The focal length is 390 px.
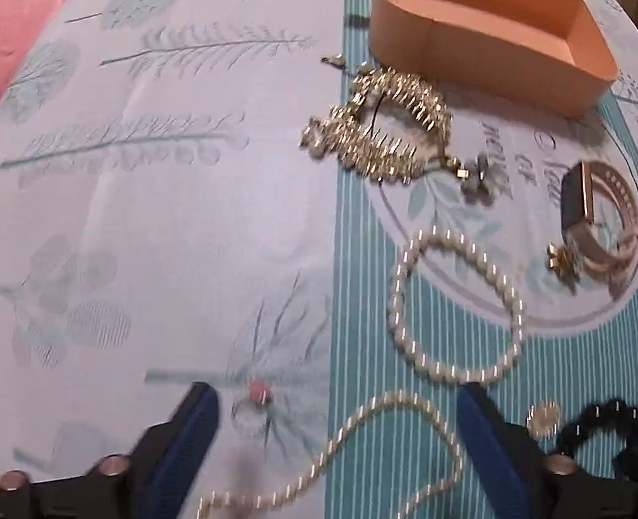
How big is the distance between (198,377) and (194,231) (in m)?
0.071

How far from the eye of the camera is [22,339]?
0.543 feet

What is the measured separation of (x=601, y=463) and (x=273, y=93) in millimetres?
282

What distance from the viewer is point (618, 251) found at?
186mm

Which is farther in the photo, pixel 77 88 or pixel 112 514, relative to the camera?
pixel 77 88

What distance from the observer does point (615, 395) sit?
0.514ft

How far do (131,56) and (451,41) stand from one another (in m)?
0.221

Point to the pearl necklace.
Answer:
(330,494)

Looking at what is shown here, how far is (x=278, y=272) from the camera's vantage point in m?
0.179

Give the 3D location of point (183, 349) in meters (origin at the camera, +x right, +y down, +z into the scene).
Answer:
(-0.062, 0.040, 0.167)

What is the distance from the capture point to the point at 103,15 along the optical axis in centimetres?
26.0

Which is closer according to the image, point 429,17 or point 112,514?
point 112,514

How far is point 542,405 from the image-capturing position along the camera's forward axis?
156mm

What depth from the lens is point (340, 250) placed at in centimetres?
18.3

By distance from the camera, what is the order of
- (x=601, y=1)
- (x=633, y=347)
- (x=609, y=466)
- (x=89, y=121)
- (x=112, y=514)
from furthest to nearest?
(x=601, y=1) → (x=89, y=121) → (x=633, y=347) → (x=609, y=466) → (x=112, y=514)

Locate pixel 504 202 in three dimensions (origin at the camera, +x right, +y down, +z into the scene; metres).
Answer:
(0.101, -0.032, 0.194)

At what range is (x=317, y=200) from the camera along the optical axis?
0.192 metres

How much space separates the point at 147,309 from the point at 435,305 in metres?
0.137
